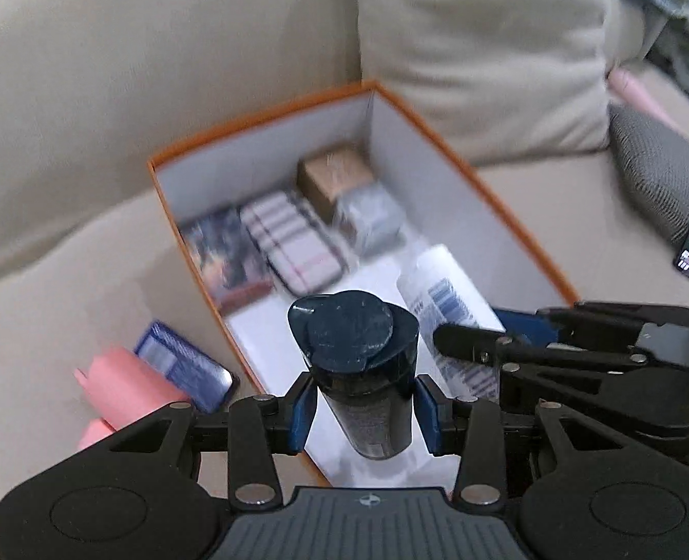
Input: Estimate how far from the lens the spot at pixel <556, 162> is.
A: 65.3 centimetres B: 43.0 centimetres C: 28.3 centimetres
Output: B
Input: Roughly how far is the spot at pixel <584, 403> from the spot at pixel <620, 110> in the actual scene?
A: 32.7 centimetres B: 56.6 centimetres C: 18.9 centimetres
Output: B
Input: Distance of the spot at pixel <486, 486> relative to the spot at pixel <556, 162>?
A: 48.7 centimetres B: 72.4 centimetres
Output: A
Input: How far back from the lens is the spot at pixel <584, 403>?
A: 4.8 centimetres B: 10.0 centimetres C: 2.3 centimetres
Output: B
